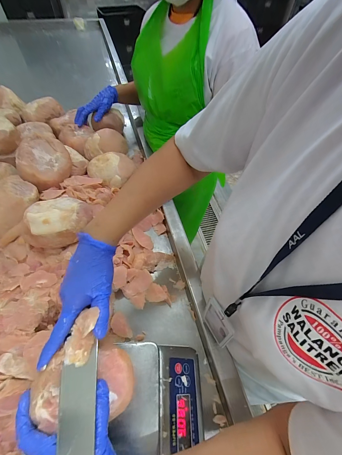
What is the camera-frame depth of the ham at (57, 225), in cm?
50.7
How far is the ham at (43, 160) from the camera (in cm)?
64.6
